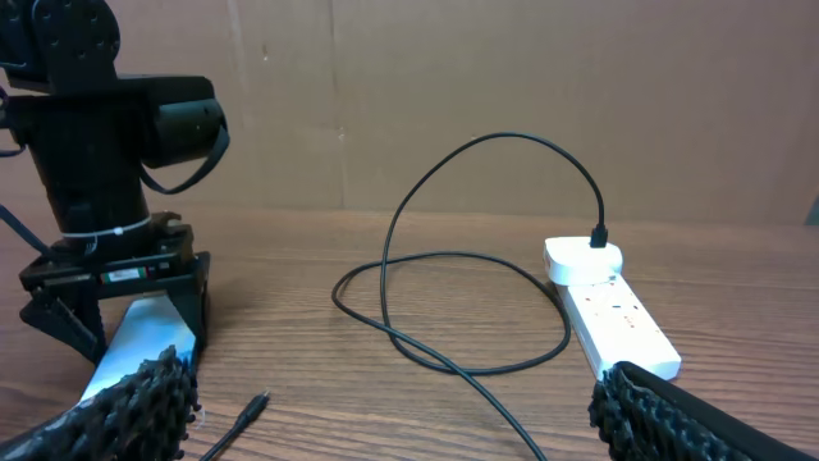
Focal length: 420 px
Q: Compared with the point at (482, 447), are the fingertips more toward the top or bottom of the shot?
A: The fingertips are nearer the top of the shot than the point at (482, 447).
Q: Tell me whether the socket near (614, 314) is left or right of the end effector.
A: It's right for the socket near (614, 314).
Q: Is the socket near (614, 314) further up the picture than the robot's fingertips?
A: Yes.
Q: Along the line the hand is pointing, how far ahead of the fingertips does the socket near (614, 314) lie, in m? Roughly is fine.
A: About 0.23 m, forward only.
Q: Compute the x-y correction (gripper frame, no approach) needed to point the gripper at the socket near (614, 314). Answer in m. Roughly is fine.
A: Shift 0.18 m right and 0.15 m down.
